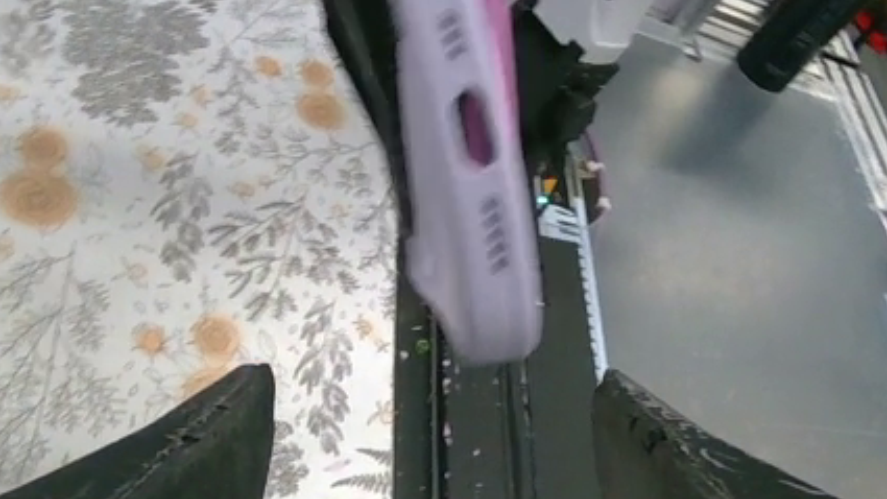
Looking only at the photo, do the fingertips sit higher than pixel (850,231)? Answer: No.
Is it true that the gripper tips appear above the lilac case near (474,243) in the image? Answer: No.
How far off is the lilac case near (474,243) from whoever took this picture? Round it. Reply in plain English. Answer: 0.13 m.
